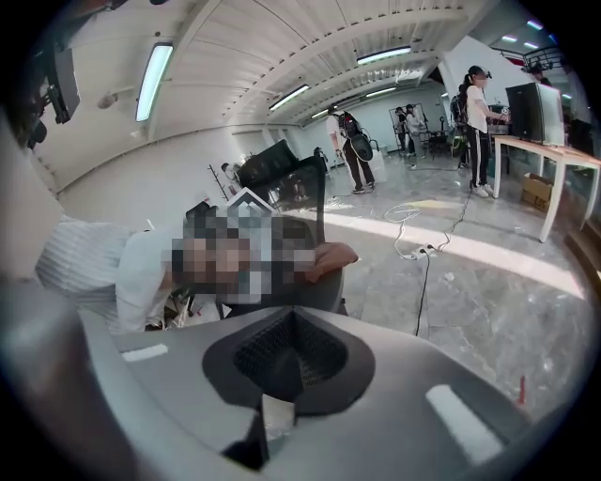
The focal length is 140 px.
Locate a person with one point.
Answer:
[477, 102]

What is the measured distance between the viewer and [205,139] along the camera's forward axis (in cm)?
267.1

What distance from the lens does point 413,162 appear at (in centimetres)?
288.1

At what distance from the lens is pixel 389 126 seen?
3.811 metres

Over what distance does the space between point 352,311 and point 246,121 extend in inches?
203.85

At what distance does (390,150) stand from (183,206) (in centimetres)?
658.7

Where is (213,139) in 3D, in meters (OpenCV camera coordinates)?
(-2.119, -2.441, 2.848)

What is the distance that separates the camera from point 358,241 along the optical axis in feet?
4.719

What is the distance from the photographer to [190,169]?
8.107 ft

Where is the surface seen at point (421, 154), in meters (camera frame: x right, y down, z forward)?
(3.634, -2.426, 3.058)

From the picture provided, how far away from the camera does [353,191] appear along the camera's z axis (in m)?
2.732

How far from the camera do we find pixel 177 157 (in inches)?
87.95

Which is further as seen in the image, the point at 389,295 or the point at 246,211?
the point at 389,295

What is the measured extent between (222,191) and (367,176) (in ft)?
10.665

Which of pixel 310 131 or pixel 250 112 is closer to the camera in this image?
pixel 250 112

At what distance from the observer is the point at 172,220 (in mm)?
2219

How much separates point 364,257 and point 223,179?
3.428 metres

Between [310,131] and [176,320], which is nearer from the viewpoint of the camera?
[176,320]
